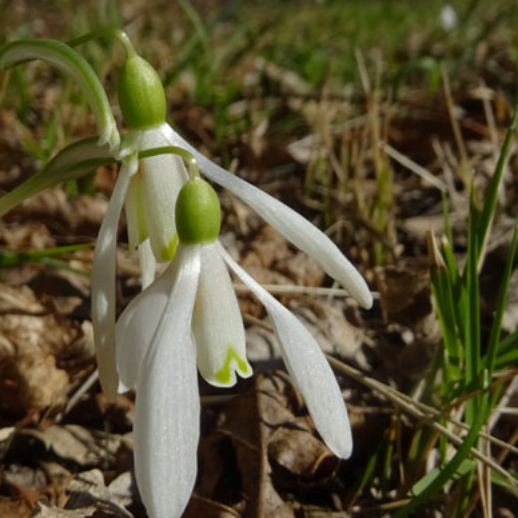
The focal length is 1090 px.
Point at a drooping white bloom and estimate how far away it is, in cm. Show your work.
Location: (158, 211)
Edges: (120, 174), (366, 307)
Apparent size = sqrt((366 - 120)^2 + (307 - 174)^2) = 280 px
Physical size: about 2.8 cm
Distance = focal length * physical size / apparent size = 1090 * 2.8 / 280 = 10.9 cm
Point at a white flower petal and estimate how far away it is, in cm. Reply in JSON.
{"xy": [170, 402], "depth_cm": 9.7}
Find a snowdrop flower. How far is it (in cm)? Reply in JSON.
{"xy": [204, 349], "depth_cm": 10.4}
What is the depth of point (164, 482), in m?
0.10
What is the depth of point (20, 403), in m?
0.15
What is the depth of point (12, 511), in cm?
13.4
